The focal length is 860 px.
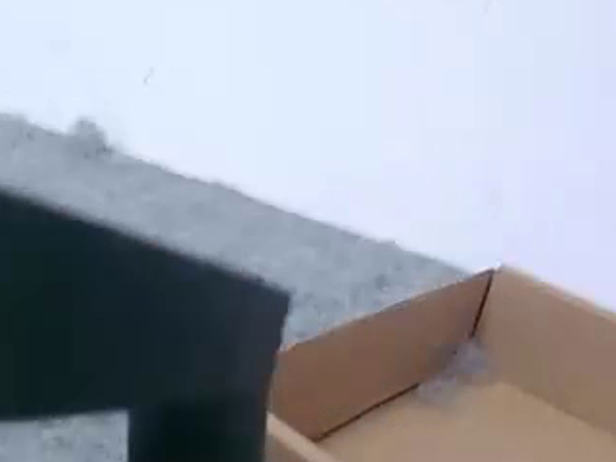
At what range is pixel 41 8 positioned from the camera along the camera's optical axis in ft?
1.903

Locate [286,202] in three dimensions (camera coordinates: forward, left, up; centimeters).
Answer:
(53.0, 1.3, 1.7)

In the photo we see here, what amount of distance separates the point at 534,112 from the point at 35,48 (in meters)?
0.336

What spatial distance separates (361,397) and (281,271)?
0.138 m

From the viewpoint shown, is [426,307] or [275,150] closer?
[426,307]

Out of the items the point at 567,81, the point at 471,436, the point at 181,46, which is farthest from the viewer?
the point at 181,46

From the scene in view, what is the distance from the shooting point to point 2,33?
0.601 meters

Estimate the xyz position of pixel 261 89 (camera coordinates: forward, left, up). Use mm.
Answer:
(518, 27, 83)

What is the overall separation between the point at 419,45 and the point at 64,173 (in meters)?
0.220

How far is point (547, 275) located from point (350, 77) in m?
0.151

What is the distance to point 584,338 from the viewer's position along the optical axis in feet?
1.074

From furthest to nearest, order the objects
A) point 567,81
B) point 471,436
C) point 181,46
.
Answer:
point 181,46 → point 567,81 → point 471,436

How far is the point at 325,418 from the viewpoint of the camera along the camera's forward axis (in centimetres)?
30.2

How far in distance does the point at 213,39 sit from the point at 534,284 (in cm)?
27.0

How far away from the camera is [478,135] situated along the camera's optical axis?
466mm

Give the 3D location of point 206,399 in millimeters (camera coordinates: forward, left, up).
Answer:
(100, 12, -20)

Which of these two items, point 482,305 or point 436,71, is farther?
point 436,71

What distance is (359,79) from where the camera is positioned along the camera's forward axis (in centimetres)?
48.9

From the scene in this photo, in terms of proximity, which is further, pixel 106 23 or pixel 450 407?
pixel 106 23

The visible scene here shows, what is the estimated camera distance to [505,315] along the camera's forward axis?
34.9cm

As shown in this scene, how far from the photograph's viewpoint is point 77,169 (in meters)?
0.531

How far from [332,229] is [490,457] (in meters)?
0.229

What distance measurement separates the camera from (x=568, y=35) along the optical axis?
43.5 centimetres
